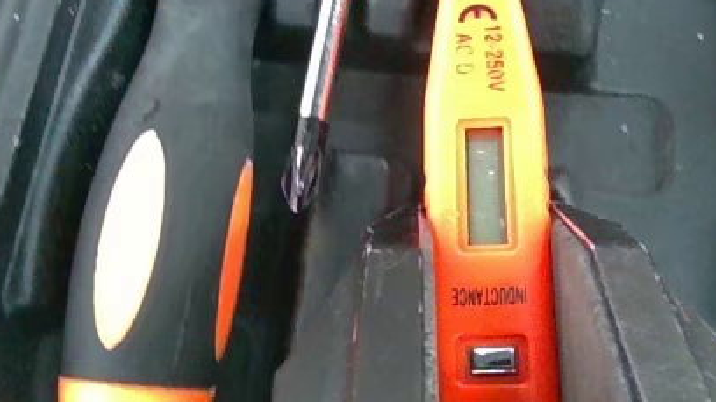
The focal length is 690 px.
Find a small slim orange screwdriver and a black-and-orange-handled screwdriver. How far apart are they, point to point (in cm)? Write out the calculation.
Small slim orange screwdriver: at (485, 185), depth ≈ 9.0 cm
Black-and-orange-handled screwdriver: at (158, 246), depth ≈ 9.4 cm
Gap in the image plane ≈ 4.5 cm
Depth gap = 9.4 - 9.0 = 0.4 cm
Total distance = sqrt(gap in the image plane^2 + depth gap^2) = sqrt(4.5^2 + 0.4^2) = 4.5 cm
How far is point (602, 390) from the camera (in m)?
0.066
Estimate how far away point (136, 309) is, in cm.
9.1
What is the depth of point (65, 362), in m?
0.093
